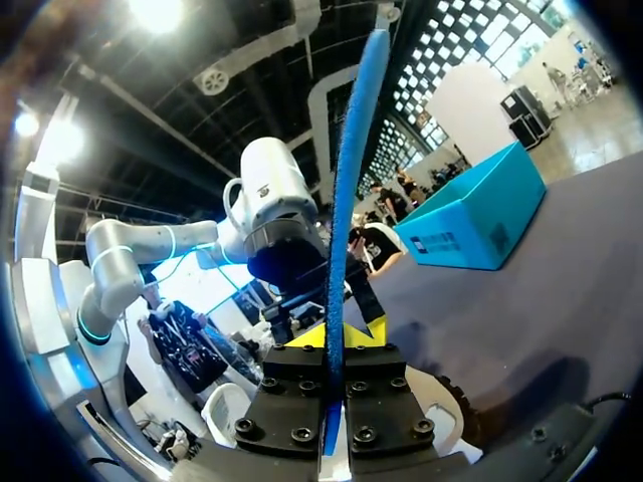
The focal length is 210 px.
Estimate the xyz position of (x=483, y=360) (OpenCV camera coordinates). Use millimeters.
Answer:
(167, 129, 169)

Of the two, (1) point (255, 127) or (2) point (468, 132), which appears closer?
(2) point (468, 132)

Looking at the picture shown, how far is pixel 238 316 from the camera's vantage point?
164.00 inches

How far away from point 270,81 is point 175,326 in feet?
17.997

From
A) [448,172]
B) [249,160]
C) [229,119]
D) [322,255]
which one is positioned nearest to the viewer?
[322,255]

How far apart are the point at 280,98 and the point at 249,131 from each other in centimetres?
124.7

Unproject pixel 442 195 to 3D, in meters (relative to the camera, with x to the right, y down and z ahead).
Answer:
(0.372, -0.180, 0.655)

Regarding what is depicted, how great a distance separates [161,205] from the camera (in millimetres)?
4564

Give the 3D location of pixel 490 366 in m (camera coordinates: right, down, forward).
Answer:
(0.167, 0.128, 0.154)

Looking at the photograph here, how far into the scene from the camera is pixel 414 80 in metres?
4.815

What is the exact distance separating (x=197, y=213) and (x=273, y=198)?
7302 mm

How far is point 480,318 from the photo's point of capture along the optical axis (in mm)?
233

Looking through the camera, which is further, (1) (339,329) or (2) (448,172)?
(2) (448,172)

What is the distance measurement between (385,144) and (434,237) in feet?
27.321

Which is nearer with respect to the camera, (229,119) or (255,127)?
(229,119)

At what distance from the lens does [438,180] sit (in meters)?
6.402

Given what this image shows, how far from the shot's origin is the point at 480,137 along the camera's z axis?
398.2cm

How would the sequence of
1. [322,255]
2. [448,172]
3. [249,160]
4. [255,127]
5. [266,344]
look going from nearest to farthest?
[322,255] → [249,160] → [266,344] → [255,127] → [448,172]

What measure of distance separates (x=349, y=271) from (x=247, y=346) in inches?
139.95

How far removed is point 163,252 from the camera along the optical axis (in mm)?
415

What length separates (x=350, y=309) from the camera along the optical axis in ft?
2.330

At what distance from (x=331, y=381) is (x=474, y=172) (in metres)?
0.669

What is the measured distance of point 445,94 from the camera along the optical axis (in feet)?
13.261
